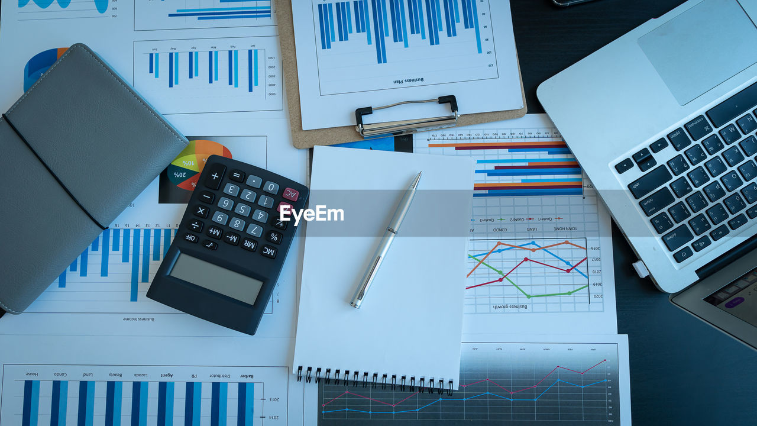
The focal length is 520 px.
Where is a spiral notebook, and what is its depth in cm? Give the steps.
Pixel: (404, 278)
Endpoints: (375, 383), (395, 153)
Span in pixels = sqrt((395 - 375)^2 + (383 - 153)^2) = 231 px
Physical span: about 21.4 cm
Depth = focal length * physical span / span in pixels = 520 * 21.4 / 231 = 48.2 cm
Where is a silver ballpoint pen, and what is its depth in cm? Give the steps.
Pixel: (384, 243)
Endpoints: (353, 307), (421, 172)
Span in pixels = sqrt((421 - 353)^2 + (307 - 172)^2) = 151 px
Physical span: about 13.9 cm
Depth = focal length * physical span / span in pixels = 520 * 13.9 / 151 = 47.9 cm
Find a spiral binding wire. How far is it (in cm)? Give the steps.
Pixel: (375, 380)
Endpoints: (297, 373), (451, 387)
Span in pixels = sqrt((451 - 297)^2 + (387 - 373)^2) = 155 px
Physical span: about 14.3 cm
Depth = focal length * physical span / span in pixels = 520 * 14.3 / 155 = 48.0 cm
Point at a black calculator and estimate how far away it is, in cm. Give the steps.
Pixel: (230, 245)
Endpoints: (199, 316), (264, 169)
Span in pixels = sqrt((264 - 199)^2 + (316 - 169)^2) = 161 px
Physical span: about 14.6 cm
Depth = focal length * physical span / span in pixels = 520 * 14.6 / 161 = 47.2 cm
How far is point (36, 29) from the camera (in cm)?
50.8
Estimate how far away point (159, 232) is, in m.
0.493
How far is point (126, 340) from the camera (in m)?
0.485
